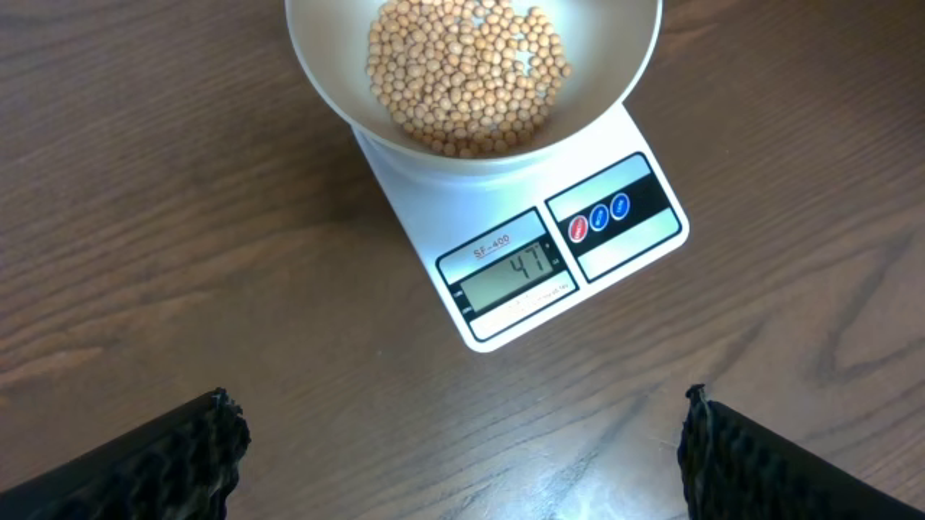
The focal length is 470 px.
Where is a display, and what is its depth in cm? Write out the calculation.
Position in the image: (525, 267)
Edge pixels: (468, 298), (545, 257)
Span in the image = √((545 - 468)² + (298 - 257)²) = 87 px
True span ≈ 5.0 cm
Depth = focal length · true span / span in the image = 470 · 5.0 / 87 = 27.0 cm
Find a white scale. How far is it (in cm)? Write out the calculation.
Position in the image: (531, 236)
Edge pixels: (413, 246), (637, 128)
Span in the image = √((637 - 413)² + (246 - 128)²) = 253 px
True span ≈ 15.2 cm
Depth = focal length · true span / span in the image = 470 · 15.2 / 253 = 28.2 cm
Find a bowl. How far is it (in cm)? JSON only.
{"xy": [609, 28], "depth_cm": 23.6}
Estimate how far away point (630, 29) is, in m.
0.218
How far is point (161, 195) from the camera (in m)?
0.297
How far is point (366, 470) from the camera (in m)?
0.271
